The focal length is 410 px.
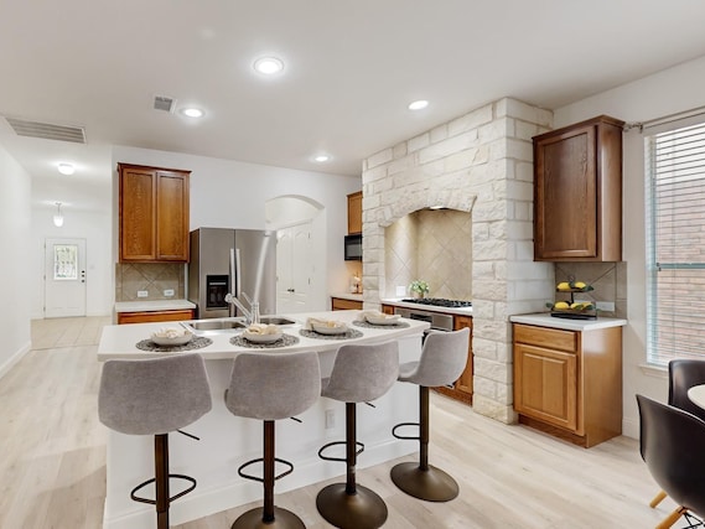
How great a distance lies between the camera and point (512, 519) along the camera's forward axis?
2.17 m

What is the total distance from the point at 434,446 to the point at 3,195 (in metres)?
5.47

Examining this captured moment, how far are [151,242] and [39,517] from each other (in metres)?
2.90

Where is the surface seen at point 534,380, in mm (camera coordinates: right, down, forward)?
(1441, 924, 3297)

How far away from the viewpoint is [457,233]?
4591 mm

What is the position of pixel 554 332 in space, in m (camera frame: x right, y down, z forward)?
(1.53, 0.52, 3.15)

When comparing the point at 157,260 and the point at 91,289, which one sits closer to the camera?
the point at 157,260

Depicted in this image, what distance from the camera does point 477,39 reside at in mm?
2569

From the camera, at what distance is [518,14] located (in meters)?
2.32

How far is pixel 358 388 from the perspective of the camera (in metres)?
2.07

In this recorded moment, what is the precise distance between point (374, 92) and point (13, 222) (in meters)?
5.07

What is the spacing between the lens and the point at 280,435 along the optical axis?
2.44m

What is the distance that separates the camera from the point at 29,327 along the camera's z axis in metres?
6.40

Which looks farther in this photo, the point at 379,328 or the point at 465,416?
the point at 465,416

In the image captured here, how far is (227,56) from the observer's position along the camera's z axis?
2.72 metres

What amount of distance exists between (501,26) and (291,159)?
3.31 m

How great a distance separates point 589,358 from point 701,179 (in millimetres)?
1457

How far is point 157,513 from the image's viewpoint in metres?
1.83

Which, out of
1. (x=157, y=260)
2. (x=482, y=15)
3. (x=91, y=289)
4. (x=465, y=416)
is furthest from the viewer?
(x=91, y=289)

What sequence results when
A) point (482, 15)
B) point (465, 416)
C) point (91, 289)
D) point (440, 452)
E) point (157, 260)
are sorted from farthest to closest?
point (91, 289), point (157, 260), point (465, 416), point (440, 452), point (482, 15)

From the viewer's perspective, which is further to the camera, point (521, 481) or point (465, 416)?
point (465, 416)

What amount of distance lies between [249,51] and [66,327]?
27.2ft

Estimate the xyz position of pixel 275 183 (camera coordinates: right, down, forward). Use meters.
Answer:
(-1.07, -1.12, 5.69)
